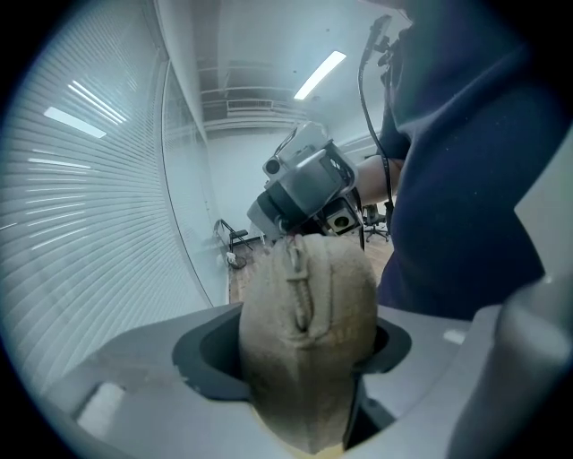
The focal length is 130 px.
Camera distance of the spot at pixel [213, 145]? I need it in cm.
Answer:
246.9 centimeters
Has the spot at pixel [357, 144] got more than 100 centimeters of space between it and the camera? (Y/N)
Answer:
Y
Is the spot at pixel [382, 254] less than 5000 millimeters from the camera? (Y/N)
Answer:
Y
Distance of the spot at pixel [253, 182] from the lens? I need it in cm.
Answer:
315.9 centimeters
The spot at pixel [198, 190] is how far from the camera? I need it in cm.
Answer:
143.0 centimeters
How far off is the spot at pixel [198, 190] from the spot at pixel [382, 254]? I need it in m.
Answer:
2.970 meters
